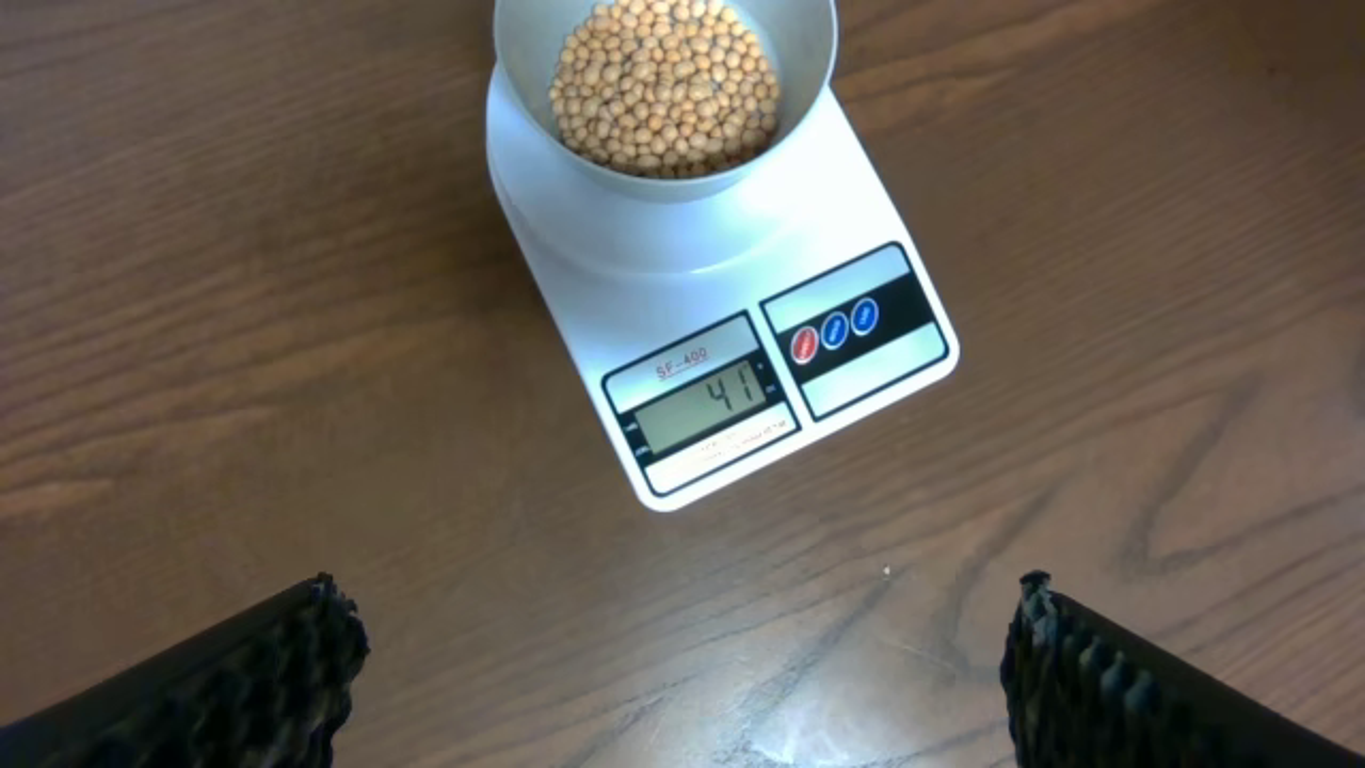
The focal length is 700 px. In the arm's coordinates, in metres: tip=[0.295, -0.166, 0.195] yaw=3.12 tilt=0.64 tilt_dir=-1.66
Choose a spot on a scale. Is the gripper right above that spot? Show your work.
Scale: pixel (747, 308)
Going straight down, the gripper lands at: (660, 551)
Offset right in the image ≈ 0.034 m
Offset up in the image ≈ 0.101 m
Image right, in the arm's axes = (cos(yaw), sin(yaw)) = (cos(3.12), sin(3.12)) = (-1.000, 0.022)
Image up, in the arm's axes = (-sin(yaw), cos(yaw)) = (-0.022, -1.000)
Move = offset right * image right + offset up * image up = 0.034 * (-1.000, 0.022) + 0.101 * (-0.022, -1.000) = (-0.036, -0.100) m
New position = tip + move = (0.295, -0.166) + (-0.036, -0.100) = (0.259, -0.266) m
Distance to move = sqrt((-0.036)^2 + (-0.100)^2) = 0.106 m
Lined up (within 0.02 m)? 0.106 >= 0.02, so no
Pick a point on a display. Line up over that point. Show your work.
Display: pixel (721, 395)
Going straight down, the gripper lands at: (660, 551)
Offset right in the image ≈ 0.024 m
Offset up in the image ≈ 0.065 m
Image right, in the arm's axes = (cos(yaw), sin(yaw)) = (cos(3.12), sin(3.12)) = (-1.000, 0.022)
Image up, in the arm's axes = (-sin(yaw), cos(yaw)) = (-0.022, -1.000)
Move = offset right * image right + offset up * image up = 0.024 * (-1.000, 0.022) + 0.065 * (-0.022, -1.000) = (-0.025, -0.064) m
New position = tip + move = (0.295, -0.166) + (-0.025, -0.064) = (0.270, -0.230) m
Distance to move = sqrt((-0.025)^2 + (-0.064)^2) = 0.069 m
Lined up already (within 0.02 m)? 0.069 >= 0.02, so no
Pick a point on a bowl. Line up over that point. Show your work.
Bowl: pixel (534, 50)
Going straight down, the gripper lands at: (660, 551)
Offset right in the image ≈ -0.051 m
Offset up in the image ≈ 0.184 m
Image right, in the arm's axes = (cos(yaw), sin(yaw)) = (cos(3.12), sin(3.12)) = (-1.000, 0.022)
Image up, in the arm's axes = (-sin(yaw), cos(yaw)) = (-0.022, -1.000)
Move = offset right * image right + offset up * image up = -0.051 * (-1.000, 0.022) + 0.184 * (-0.022, -1.000) = (0.047, -0.185) m
New position = tip + move = (0.295, -0.166) + (0.047, -0.185) = (0.342, -0.351) m
Distance to move = sqrt(0.047^2 + (-0.185)^2) = 0.191 m
Lined up already (within 0.02 m)? 0.191 >= 0.02, so no
